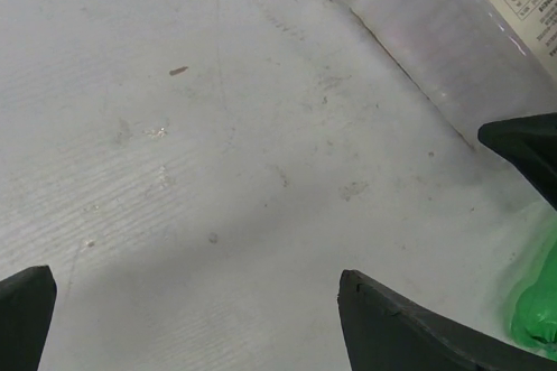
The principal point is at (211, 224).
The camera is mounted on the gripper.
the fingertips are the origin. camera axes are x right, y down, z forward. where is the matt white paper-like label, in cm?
(18.9, -13.6, 11.4)
